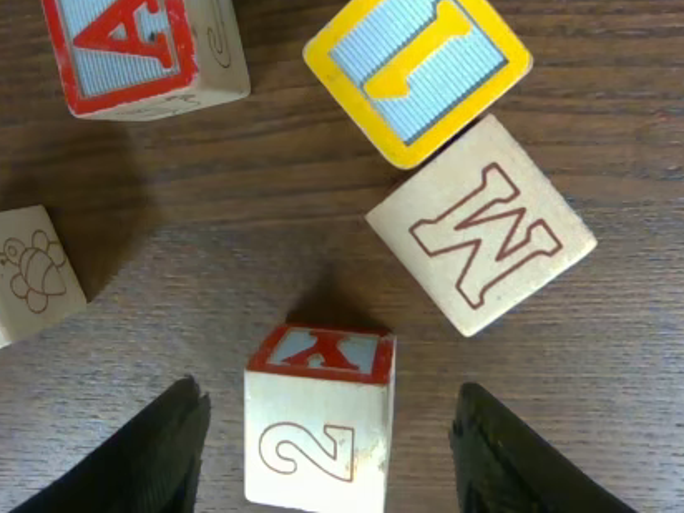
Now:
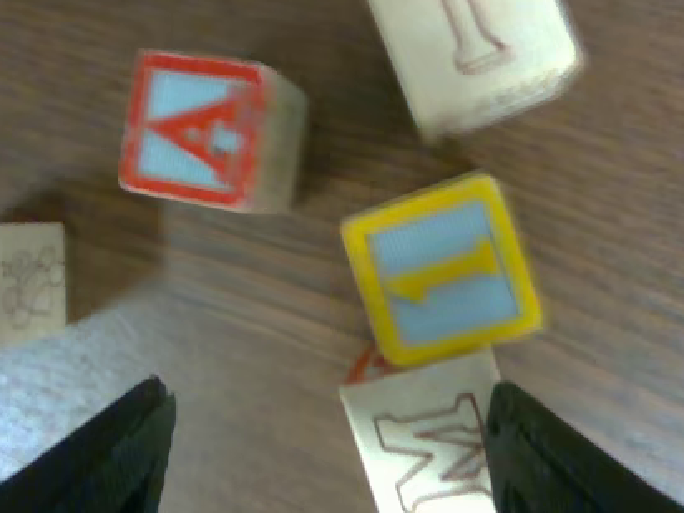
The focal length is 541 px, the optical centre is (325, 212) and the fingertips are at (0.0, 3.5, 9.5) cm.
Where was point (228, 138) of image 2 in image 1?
[155, 19]
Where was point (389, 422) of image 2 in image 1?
[425, 226]
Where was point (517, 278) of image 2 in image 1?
[491, 25]
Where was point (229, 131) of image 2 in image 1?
[154, 12]
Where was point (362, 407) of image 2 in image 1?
[393, 224]
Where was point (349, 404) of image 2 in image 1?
[378, 225]
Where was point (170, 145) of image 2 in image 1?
[102, 54]
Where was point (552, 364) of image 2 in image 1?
[559, 131]
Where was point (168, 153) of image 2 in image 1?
[104, 63]
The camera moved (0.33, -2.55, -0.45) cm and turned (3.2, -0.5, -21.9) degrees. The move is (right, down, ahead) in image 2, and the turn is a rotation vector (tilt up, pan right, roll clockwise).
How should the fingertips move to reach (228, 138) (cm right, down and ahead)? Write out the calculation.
Same point in image 1: (155, 19)
Lens distortion: small
Without the rotation = (155, 19) rotated by (-3.2, 0.5, 21.9) degrees = (240, 5)
Disparity in y = 5 − 138 = -133 px
Pixels from centre = 5 − 212 = -207 px
Depth = (focal length × move down − pixels from centre × move ahead) ÷ disparity = (541 × (-2.55) − (-207) × (-0.45)) ÷ (-133) = (-1379.55 − 93.15) ÷ (-133) = -1472.7 ÷ (-133) = 11.1 cm
Right of the camera = (x − centre x) × depth ÷ focal length = (228 − 325) × 11.1 ÷ 541 = -2.0 cm
Down from the camera = (y − centre y) × depth ÷ focal length = (138 − 212) × 11.1 ÷ 541 = -1.5 cm
From the fingertips = (right, down, depth) − fingertips = (-2.0, -1.5, 11.1) − (0.0, 3.5, 9.5) = (-2.0, -5.0, 1.6) cm
Would the fingertips close on that exact spot? no
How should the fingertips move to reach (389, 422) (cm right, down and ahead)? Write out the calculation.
Same point in image 1: (425, 226)
Lens distortion: small
Without the rotation = (425, 226) rotated by (-3.2, 0.5, 21.9) degrees = (412, 293)
Disparity in y = 293 − 422 = -129 px
Pixels from centre = 293 − 212 = 81 px
Depth = (focal length × move down − pixels from centre × move ahead) ÷ disparity = (541 × (-2.55) − 81 × (-0.45)) ÷ (-129) = (-1379.55 − (-36.45)) ÷ (-129) = -1343.1 ÷ (-129) = 10.4 cm
Right of the camera = (x − centre x) × depth ÷ focal length = (389 − 325) × 10.4 ÷ 541 = 1.2 cm
Down from the camera = (y − centre y) × depth ÷ focal length = (422 − 212) × 10.4 ÷ 541 = 4.0 cm
From the fingertips = (right, down, depth) − fingertips = (1.2, 4.0, 10.4) − (0.0, 3.5, 9.5) = (1.2, 0.5, 0.9) cm
Would the fingertips close on that exact spot? maybe
